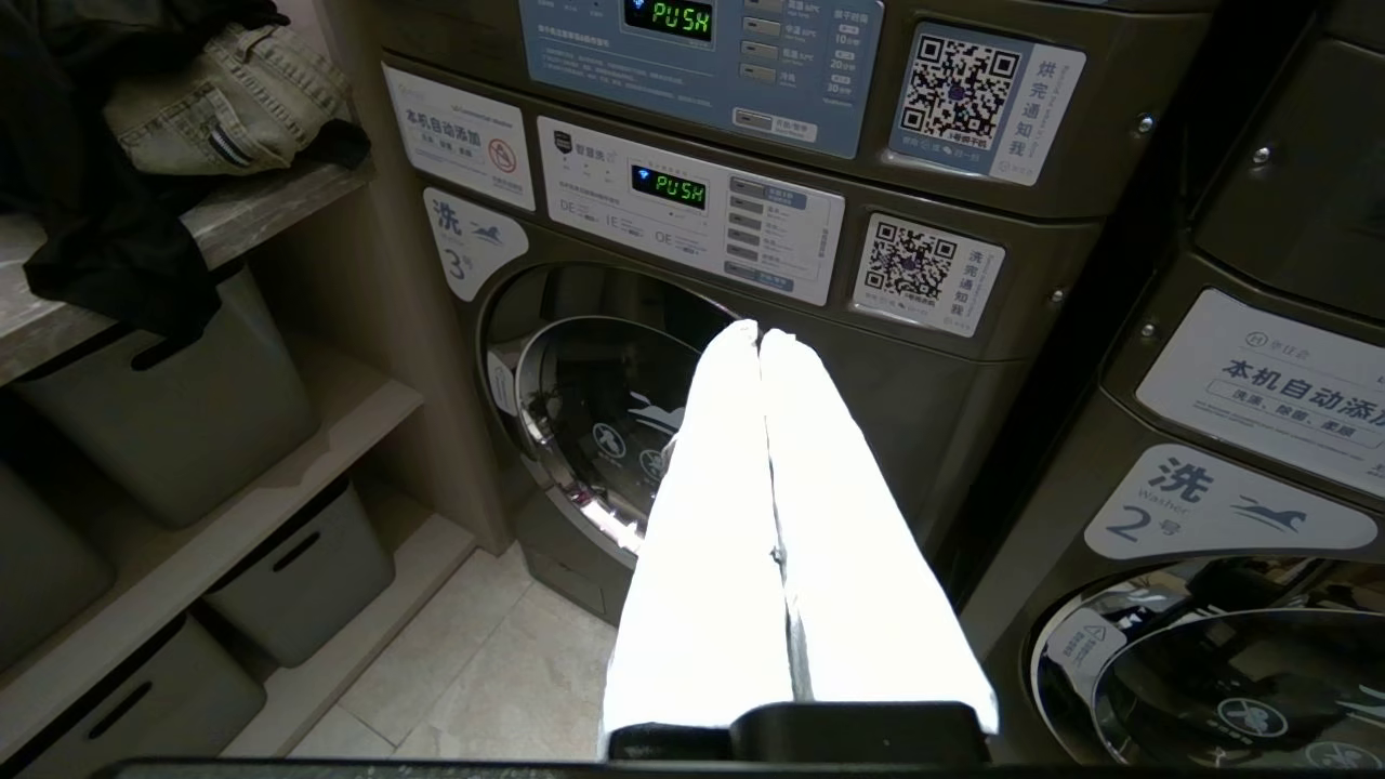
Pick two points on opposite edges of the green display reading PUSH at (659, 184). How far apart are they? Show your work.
Physical span ~ 6.8 cm
Opposite edges: (632, 176), (705, 198)
Span in the image = sqrt((705 - 632)**2 + (198 - 176)**2) = 76 px
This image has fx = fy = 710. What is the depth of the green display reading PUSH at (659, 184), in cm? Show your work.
Distance = focal length * physical span / span in the image = 710 * 6.8 / 76 = 63.5 cm
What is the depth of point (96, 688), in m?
0.911
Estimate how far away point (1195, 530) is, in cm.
56.7
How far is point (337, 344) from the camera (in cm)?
118.7
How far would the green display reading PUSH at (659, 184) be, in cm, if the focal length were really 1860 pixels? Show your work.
Distance = focal length * physical span / span in the image = 1860 * 6.8 / 76 = 166.4 cm
